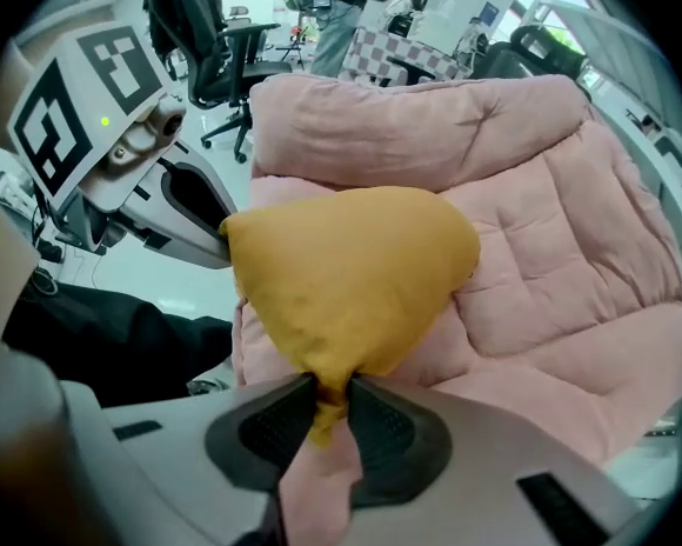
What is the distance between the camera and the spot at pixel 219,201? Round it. around 5 inches
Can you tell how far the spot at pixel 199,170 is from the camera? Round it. around 5 inches
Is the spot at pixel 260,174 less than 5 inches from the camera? no
